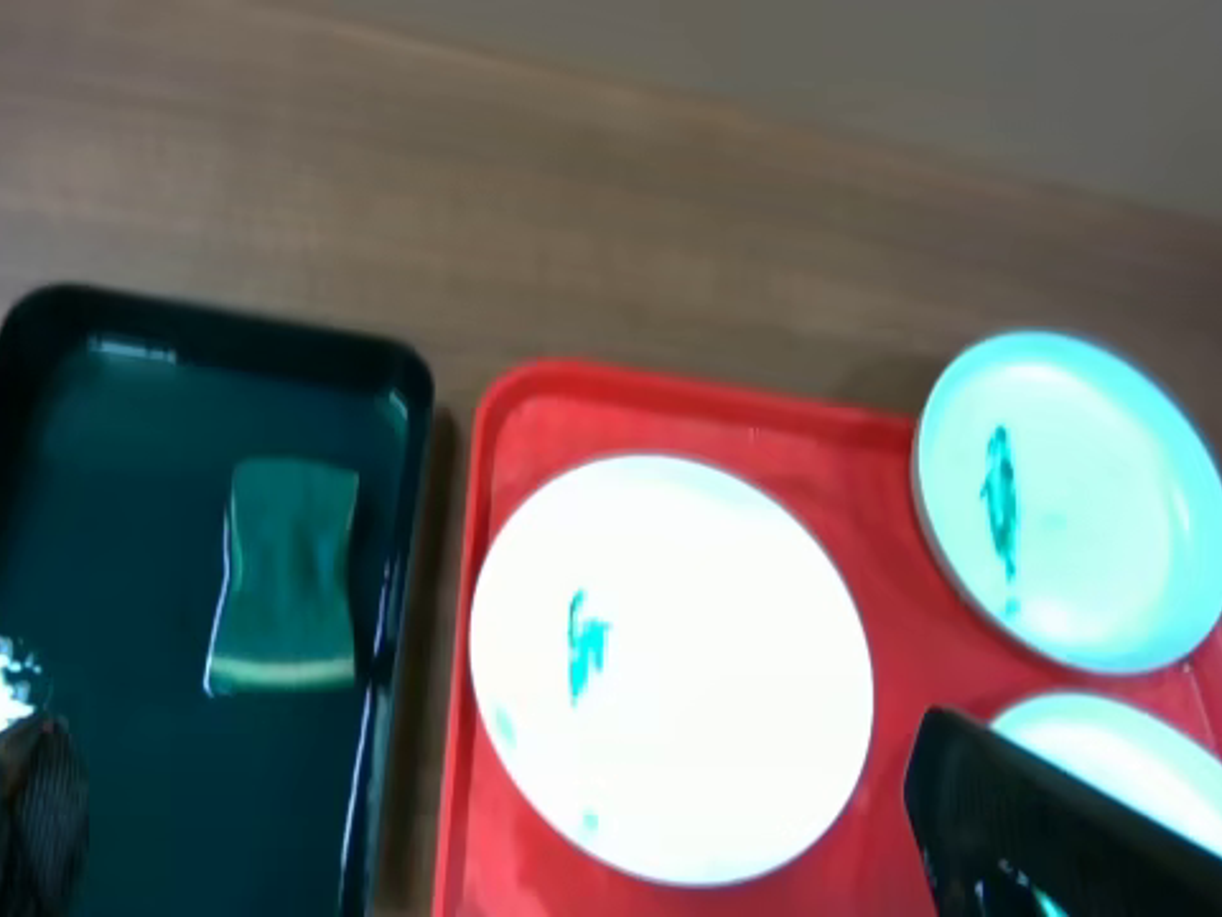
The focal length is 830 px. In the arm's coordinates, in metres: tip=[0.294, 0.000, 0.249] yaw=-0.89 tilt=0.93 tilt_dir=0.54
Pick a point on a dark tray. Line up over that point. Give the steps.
Dark tray: at (90, 561)
Where the gripper would land: (373, 830)
Gap right in the picture ~ -0.125 m
Gap up in the picture ~ 0.101 m
Picture right, in the arm's axes = (cos(yaw), sin(yaw)) = (cos(-0.89), sin(-0.89)) = (0.629, -0.777)
Picture up, in the arm's axes = (-sin(yaw), cos(yaw)) = (0.777, 0.629)
Move = gap right * picture right + gap up * picture up = -0.125 * (0.629, -0.777) + 0.101 * (0.777, 0.629) = (0.000, 0.161) m
Goal = tip + move = (0.294, 0.000) + (0.000, 0.161) = (0.294, 0.161) m
Distance to move = sqrt(0.000**2 + 0.161**2) = 0.161 m
Lined up already (within 0.02 m)? 0.161 >= 0.02, so no
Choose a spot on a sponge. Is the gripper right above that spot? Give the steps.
Sponge: at (288, 574)
Where the gripper would land: (373, 830)
Gap right in the picture ~ -0.042 m
Gap up in the picture ~ 0.093 m
Picture right, in the arm's axes = (cos(yaw), sin(yaw)) = (cos(-0.89), sin(-0.89)) = (0.629, -0.777)
Picture up, in the arm's axes = (-sin(yaw), cos(yaw)) = (0.777, 0.629)
Move = gap right * picture right + gap up * picture up = -0.042 * (0.629, -0.777) + 0.093 * (0.777, 0.629) = (0.046, 0.091) m
Goal = tip + move = (0.294, 0.000) + (0.046, 0.091) = (0.340, 0.091) m
Distance to move = sqrt(0.046**2 + 0.091**2) = 0.102 m
Lined up (within 0.02 m)? 0.102 >= 0.02, so no
